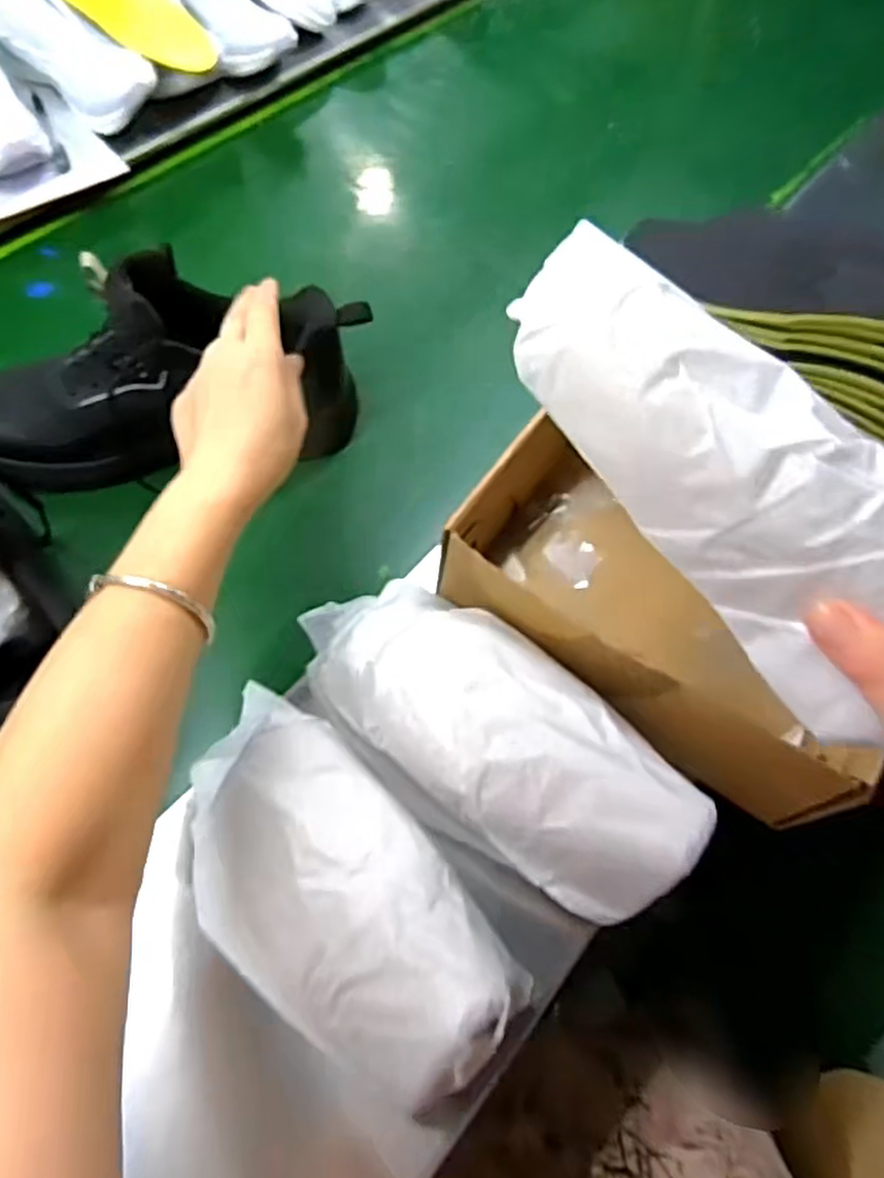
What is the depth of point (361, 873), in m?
0.338
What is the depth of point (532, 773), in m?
0.392
